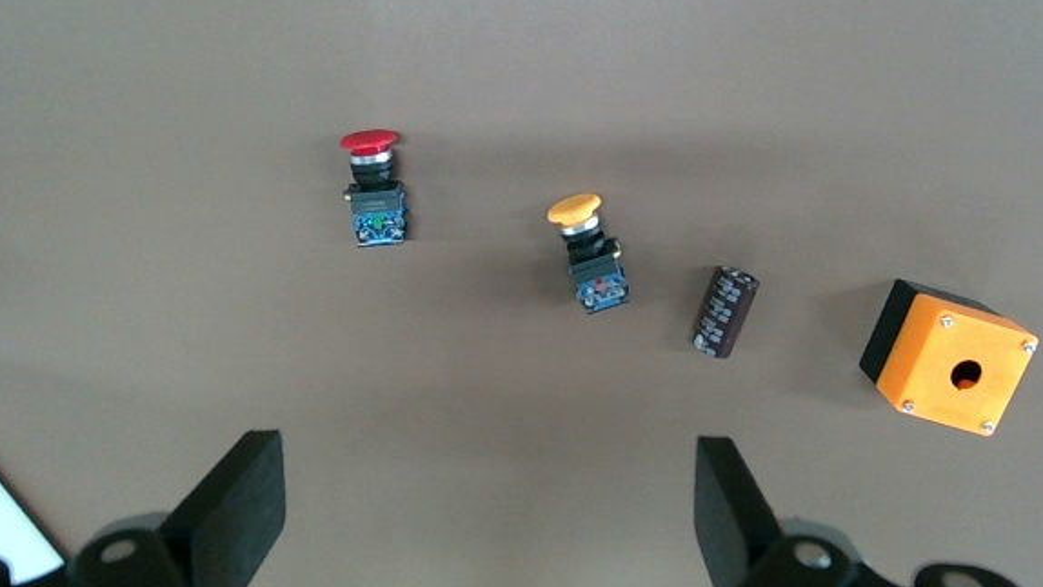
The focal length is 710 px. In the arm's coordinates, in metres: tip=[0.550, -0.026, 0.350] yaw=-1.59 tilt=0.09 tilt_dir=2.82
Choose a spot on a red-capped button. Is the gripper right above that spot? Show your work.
Red-capped button: pixel (375, 140)
Where the gripper would land: (535, 182)
Offset right in the picture ≈ -0.109 m
Offset up in the picture ≈ 0.034 m
Picture right, in the arm's axes = (cos(yaw), sin(yaw)) = (cos(-1.59), sin(-1.59)) = (-0.019, -1.000)
Picture up, in the arm's axes = (-sin(yaw), cos(yaw)) = (1.000, -0.019)
Move = offset right × picture right + offset up × picture up = -0.109 × (-0.019, -1.000) + 0.034 × (1.000, -0.019) = (0.036, 0.108) m
Target = tip + move = (0.550, -0.026) + (0.036, 0.108) = (0.586, 0.082) m
Distance to move = √(0.036² + 0.108²) = 0.114 m
Lined up (within 0.02 m)? 0.114 ≥ 0.02, so no
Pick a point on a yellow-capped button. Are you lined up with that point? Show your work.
Yellow-capped button: pixel (571, 211)
Where the gripper would land: (535, 182)
Offset right in the picture ≈ 0.025 m
Offset up in the picture ≈ -0.016 m
Picture right, in the arm's axes = (cos(yaw), sin(yaw)) = (cos(-1.59), sin(-1.59)) = (-0.019, -1.000)
Picture up, in the arm's axes = (-sin(yaw), cos(yaw)) = (1.000, -0.019)
Move = offset right × picture right + offset up × picture up = 0.025 × (-0.019, -1.000) + (-0.016) × (1.000, -0.019) = (-0.016, -0.025) m
Target = tip + move = (0.550, -0.026) + (-0.016, -0.025) = (0.534, -0.051) m
Distance to move = √((-0.016)² + (-0.025)²) = 0.030 m
Lined up (within 0.02 m)? 0.030 ≥ 0.02, so no
